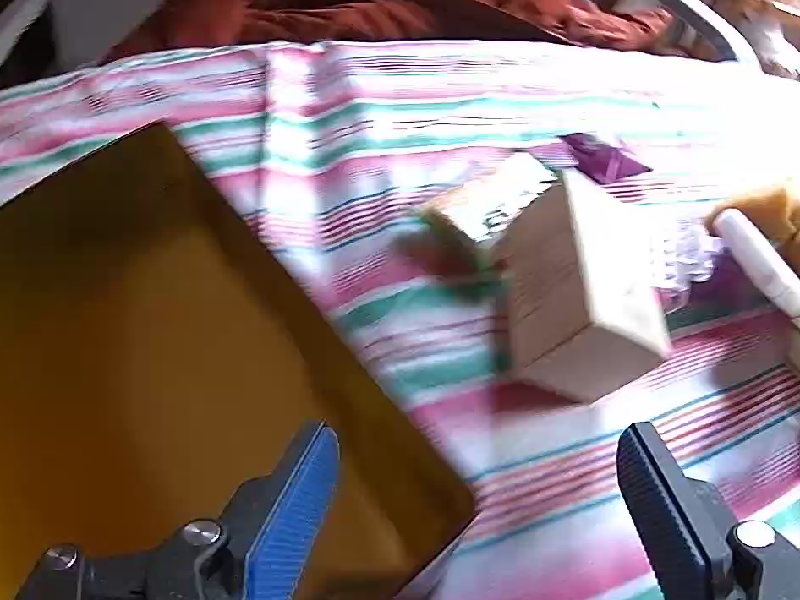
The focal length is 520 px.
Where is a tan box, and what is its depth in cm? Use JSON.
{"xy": [583, 314], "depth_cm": 20.7}
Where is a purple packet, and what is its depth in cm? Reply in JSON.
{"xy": [607, 162], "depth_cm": 35.6}
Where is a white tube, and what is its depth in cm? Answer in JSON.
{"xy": [748, 246], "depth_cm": 27.8}
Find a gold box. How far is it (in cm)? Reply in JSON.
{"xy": [105, 357], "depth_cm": 22.3}
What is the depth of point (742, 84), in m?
0.565
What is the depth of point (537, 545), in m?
0.205
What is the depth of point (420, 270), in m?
0.287
